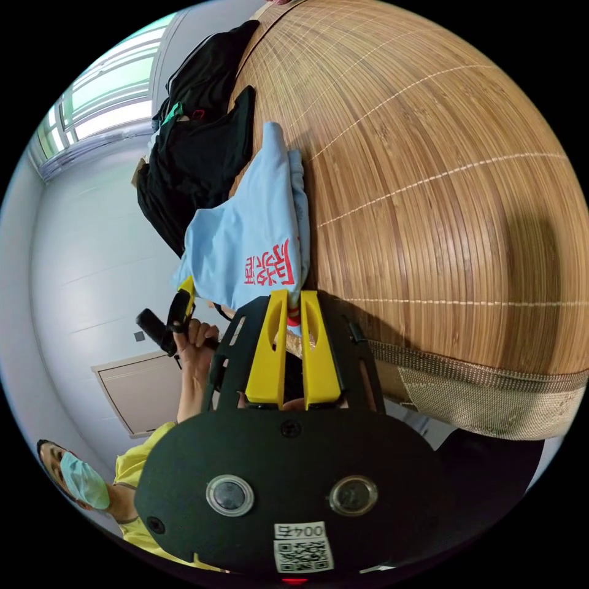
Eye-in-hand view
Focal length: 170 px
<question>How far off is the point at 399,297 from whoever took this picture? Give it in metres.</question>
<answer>0.126 m</answer>
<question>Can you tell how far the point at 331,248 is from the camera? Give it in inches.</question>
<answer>7.2 in</answer>
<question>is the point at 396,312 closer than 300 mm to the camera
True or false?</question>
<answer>true</answer>
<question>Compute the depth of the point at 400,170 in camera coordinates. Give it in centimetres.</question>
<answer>9.5 cm</answer>
